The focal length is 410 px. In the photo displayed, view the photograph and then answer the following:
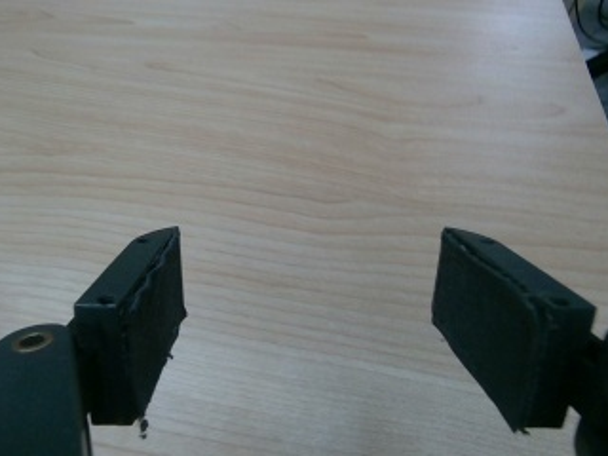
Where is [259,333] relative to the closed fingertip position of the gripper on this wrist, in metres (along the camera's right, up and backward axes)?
(-0.017, -0.033, -0.042)

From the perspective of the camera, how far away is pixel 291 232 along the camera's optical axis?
0.184m

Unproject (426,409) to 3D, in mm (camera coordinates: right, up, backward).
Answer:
(40, -60, -140)

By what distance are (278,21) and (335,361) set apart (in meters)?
0.251

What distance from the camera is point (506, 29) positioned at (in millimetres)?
291

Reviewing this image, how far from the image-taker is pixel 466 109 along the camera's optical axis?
0.778ft

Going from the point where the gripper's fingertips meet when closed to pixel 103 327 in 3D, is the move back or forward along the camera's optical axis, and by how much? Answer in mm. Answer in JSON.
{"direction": "back", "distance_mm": 48}

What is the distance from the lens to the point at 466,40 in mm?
282

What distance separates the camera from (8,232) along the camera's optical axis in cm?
18.3

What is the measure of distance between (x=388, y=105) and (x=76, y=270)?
18.4 cm

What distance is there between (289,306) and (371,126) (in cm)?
11.7

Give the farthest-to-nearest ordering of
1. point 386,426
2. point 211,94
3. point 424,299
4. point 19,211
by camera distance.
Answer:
point 211,94 > point 19,211 > point 424,299 > point 386,426

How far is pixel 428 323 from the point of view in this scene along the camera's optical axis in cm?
15.9

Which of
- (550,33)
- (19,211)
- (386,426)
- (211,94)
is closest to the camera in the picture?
(386,426)

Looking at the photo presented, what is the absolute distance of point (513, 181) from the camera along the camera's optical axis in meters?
0.203

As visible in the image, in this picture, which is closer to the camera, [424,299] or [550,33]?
[424,299]

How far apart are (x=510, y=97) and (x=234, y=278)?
0.189 m

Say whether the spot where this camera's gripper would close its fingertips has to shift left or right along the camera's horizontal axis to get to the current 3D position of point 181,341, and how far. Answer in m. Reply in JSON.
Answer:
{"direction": "left", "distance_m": 0.046}

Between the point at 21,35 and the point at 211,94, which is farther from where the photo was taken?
the point at 21,35

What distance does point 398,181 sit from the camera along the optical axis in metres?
0.203

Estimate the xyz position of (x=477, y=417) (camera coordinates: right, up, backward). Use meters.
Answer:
(0.056, -0.062, -0.139)

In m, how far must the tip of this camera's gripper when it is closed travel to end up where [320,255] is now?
0.064

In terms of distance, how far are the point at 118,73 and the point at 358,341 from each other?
229mm

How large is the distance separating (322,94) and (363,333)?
0.150 meters

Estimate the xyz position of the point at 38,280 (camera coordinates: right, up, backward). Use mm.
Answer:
(-113, -22, -168)

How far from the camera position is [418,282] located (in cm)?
16.9

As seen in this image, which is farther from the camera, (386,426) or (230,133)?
(230,133)
